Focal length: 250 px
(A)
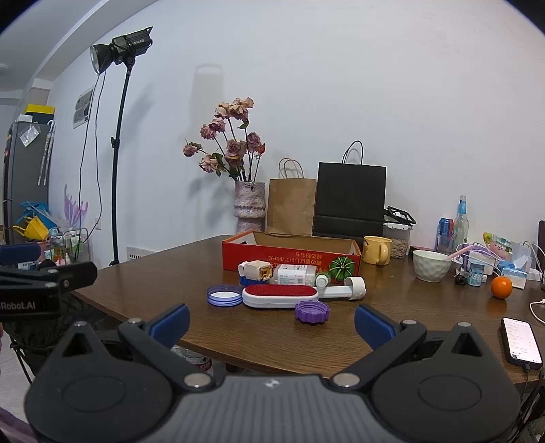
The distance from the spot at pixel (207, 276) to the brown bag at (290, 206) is 0.521 meters.
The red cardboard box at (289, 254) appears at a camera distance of 0.568 meters.
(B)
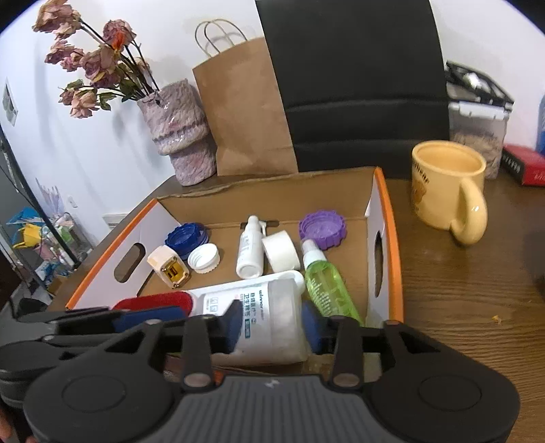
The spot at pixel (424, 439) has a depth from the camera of 0.032 meters.
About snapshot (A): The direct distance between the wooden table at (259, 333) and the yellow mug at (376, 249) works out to 0.523 meters.
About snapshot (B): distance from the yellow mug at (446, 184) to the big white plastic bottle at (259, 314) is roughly 0.222 meters
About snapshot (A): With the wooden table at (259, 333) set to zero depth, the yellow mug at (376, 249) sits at 0.389 meters.
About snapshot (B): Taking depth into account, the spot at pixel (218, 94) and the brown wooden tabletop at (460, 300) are 0.512 meters apart.
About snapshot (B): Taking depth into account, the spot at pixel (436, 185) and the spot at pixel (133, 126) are 0.802 meters apart.
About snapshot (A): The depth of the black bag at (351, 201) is 0.856 meters.
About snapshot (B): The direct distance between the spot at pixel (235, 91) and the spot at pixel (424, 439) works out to 0.506 meters.
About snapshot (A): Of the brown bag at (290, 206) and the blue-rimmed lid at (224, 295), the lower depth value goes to the blue-rimmed lid.
